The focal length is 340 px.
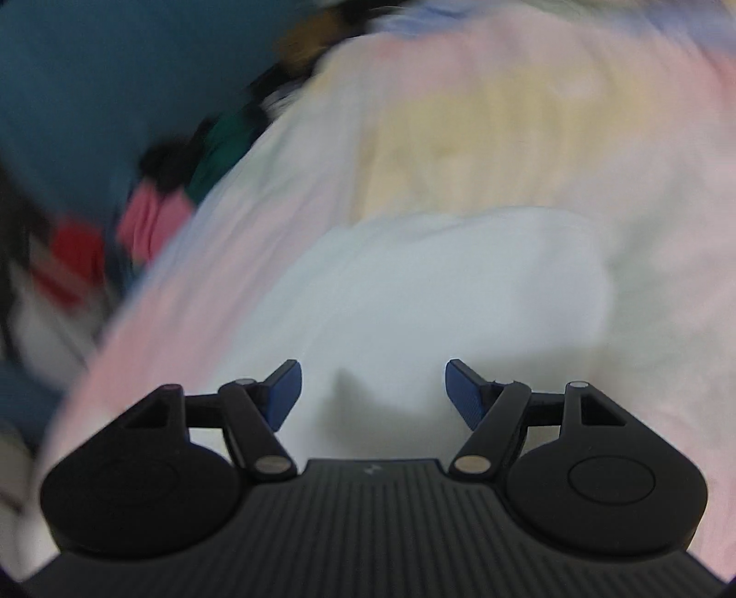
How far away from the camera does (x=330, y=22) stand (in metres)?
1.209

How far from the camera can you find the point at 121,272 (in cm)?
110.8

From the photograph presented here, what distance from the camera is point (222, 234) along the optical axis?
41.7cm

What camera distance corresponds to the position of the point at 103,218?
1135mm

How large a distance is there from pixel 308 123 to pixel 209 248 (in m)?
0.239

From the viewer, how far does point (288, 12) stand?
1.347m

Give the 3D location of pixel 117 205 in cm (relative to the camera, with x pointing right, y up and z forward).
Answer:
(-115.0, 40.3, 116.8)

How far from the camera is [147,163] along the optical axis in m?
1.177

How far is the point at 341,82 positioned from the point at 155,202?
3.448ft

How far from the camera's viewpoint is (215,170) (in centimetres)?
106.4

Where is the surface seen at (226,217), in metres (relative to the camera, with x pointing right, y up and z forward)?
(-0.207, 0.109, 0.435)

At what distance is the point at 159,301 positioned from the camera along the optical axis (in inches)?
16.28

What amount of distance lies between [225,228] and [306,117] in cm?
22.3

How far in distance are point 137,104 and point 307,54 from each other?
0.814 m

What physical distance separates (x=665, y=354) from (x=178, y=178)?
1.447 meters

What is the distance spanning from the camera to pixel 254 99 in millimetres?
1429

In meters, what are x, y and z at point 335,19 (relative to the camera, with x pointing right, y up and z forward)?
(-0.189, 1.310, 1.212)

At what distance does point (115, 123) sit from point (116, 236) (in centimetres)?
53.0
